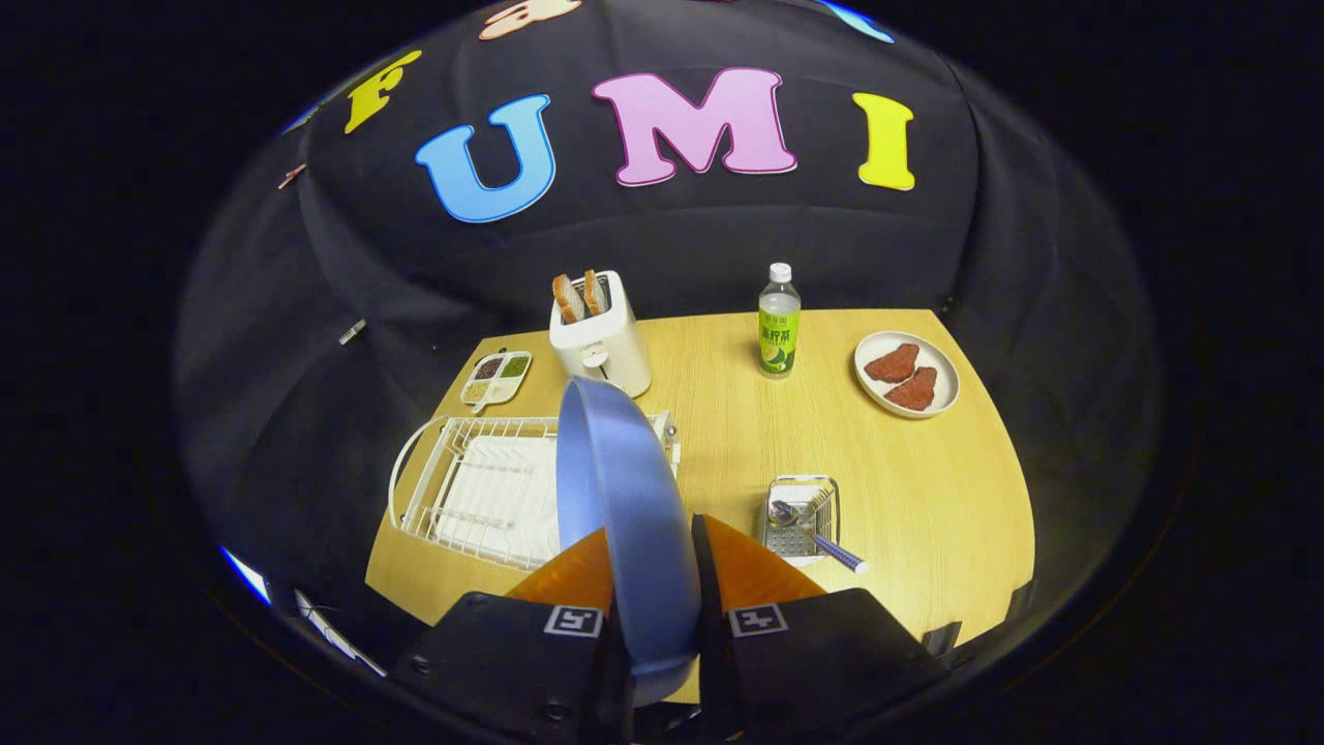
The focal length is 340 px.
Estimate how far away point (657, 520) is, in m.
0.095
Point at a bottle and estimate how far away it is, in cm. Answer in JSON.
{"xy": [779, 298], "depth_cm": 42.7}
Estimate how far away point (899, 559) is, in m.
0.280
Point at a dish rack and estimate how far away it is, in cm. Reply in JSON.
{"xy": [484, 513], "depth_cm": 41.5}
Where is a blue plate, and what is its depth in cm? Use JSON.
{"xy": [618, 493], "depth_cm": 9.6}
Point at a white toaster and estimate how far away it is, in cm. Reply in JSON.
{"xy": [595, 343], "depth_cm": 44.1}
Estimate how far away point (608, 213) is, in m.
0.568
